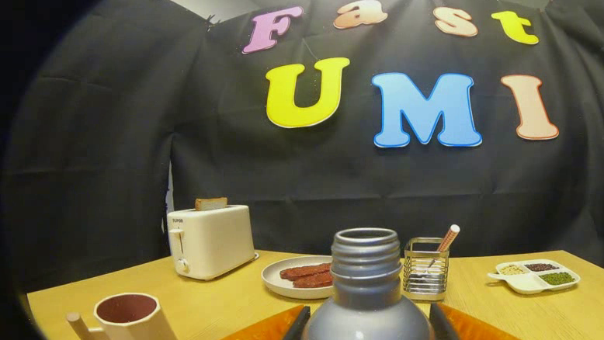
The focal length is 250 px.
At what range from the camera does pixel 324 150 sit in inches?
31.23

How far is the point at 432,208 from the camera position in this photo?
636mm

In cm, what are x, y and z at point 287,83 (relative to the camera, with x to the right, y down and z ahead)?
(-6.9, -36.9, 90.4)

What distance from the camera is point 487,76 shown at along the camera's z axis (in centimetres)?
63.3

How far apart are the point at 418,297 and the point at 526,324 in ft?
0.599

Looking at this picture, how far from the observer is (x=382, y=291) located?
0.087m

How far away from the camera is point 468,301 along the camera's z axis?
27.4cm

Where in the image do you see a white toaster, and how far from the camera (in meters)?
(210, 239), 0.510 meters

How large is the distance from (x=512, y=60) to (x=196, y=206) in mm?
1141

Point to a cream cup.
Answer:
(131, 324)

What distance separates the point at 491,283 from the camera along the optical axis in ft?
1.033

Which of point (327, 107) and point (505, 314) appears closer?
point (505, 314)

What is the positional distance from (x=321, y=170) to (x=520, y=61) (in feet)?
2.849

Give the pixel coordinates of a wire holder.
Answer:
(425, 268)

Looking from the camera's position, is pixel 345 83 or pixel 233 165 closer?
pixel 345 83

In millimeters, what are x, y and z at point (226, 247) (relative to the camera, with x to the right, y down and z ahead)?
(-183, 192, 547)

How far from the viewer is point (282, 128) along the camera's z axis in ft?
2.864

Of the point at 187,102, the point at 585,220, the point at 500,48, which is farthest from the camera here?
the point at 187,102

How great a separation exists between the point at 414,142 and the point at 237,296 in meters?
0.642

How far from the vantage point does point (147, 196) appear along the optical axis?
1029 mm
